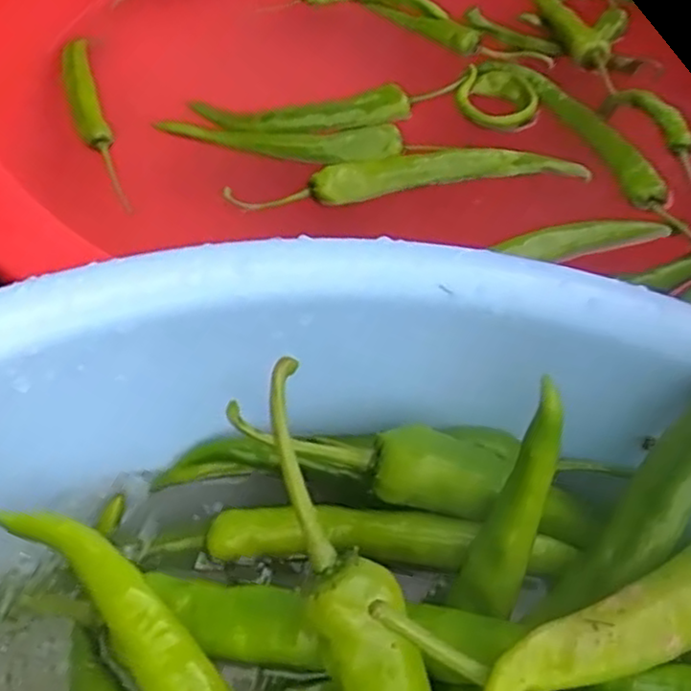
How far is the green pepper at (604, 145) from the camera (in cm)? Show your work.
Endpoints: (529, 69), (655, 209)
True span ~ 14.4 cm
Apparent span = sqrt((655 - 529)**2 + (209 - 69)**2) = 188 px
Focal length ~ 720 px
Depth = focal length * true span / apparent span = 720 * 14.4 / 188 = 55.1 cm
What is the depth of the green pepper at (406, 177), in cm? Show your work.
Endpoints: (225, 200), (575, 163)
True span ~ 25.0 cm
Apparent span = sqrt((575 - 225)**2 + (200 - 163)**2) = 352 px
Depth = focal length * true span / apparent span = 720 * 25.0 / 352 = 51.1 cm
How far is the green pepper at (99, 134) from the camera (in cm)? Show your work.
Endpoints: (80, 38), (128, 212)
True span ~ 13.4 cm
Apparent span = sqrt((128 - 80)**2 + (212 - 38)**2) = 180 px
Depth = focal length * true span / apparent span = 720 * 13.4 / 180 = 53.6 cm
